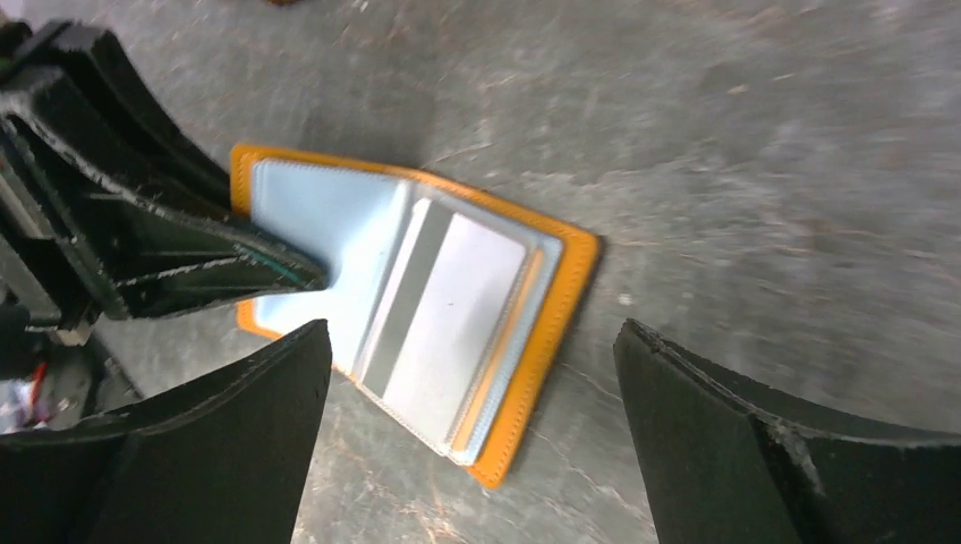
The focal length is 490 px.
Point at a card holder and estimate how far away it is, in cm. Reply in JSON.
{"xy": [461, 271], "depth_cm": 19.2}
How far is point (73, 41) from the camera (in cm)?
16.1
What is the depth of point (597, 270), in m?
0.175
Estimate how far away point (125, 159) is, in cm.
16.4
